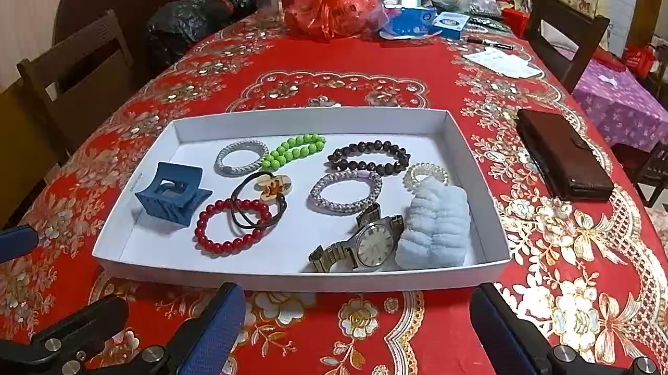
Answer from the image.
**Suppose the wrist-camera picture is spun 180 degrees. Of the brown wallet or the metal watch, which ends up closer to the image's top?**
the metal watch

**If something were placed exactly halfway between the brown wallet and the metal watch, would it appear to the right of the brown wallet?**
no

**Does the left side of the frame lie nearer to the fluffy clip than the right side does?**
no

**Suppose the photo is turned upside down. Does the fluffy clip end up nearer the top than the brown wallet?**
yes

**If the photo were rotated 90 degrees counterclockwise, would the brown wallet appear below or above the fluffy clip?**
above

